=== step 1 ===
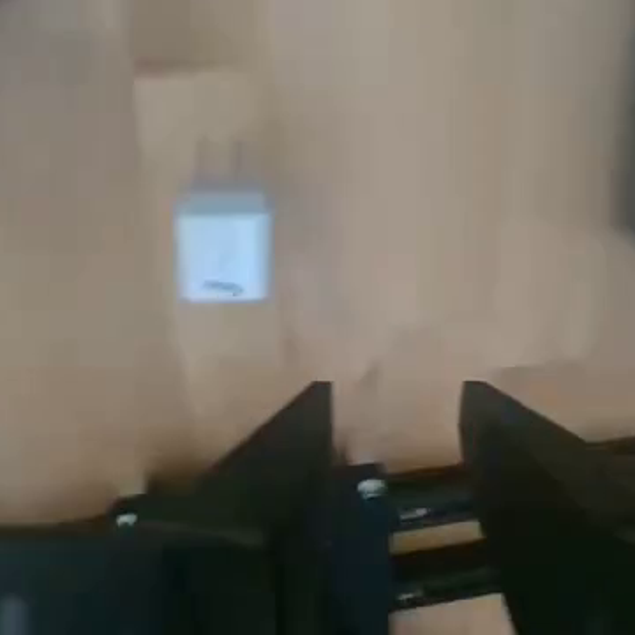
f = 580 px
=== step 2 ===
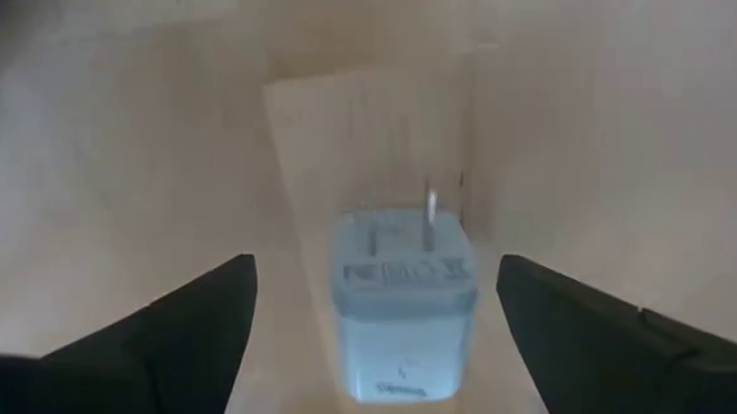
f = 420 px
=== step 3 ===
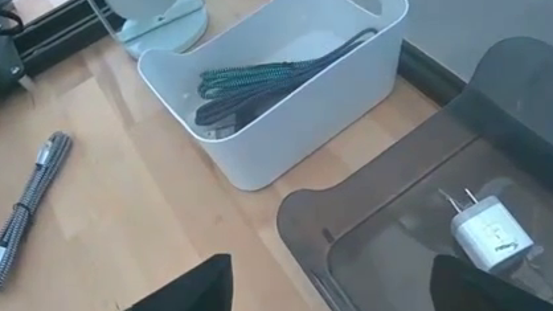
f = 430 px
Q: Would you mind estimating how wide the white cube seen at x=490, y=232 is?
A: 3.7 cm
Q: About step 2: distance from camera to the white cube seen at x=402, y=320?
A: 9.9 cm
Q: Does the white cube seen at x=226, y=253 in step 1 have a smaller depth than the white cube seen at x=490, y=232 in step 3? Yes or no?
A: yes
